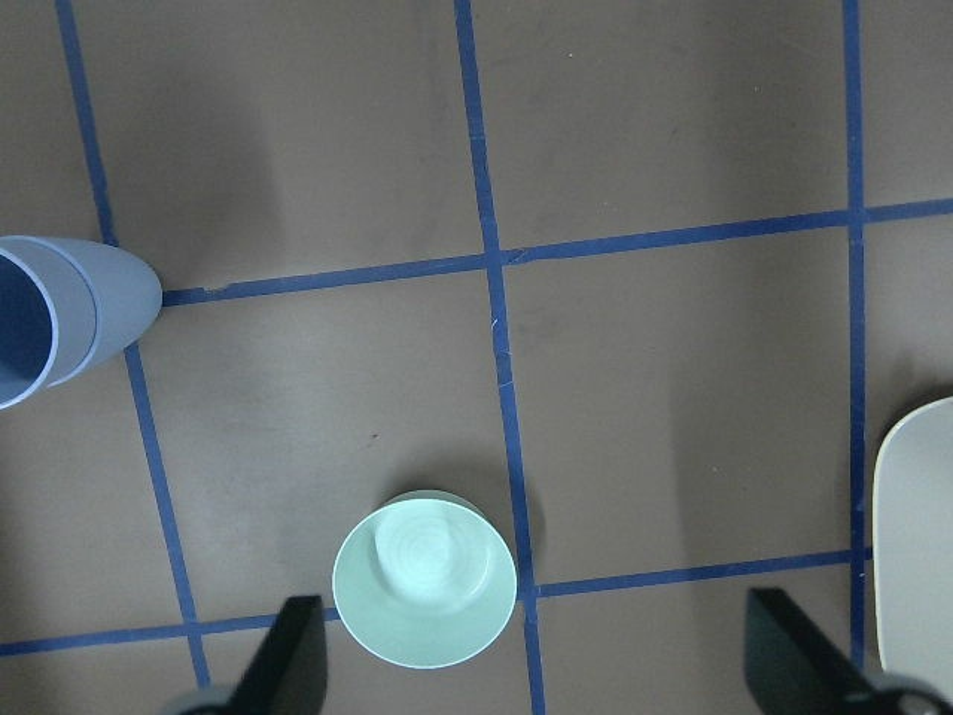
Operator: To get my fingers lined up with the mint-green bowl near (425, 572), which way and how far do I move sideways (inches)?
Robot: Left by 2.1 inches.
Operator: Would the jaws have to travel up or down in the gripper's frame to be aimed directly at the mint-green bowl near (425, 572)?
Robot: Down.
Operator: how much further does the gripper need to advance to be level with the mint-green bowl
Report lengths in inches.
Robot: Approximately 12.8 inches.
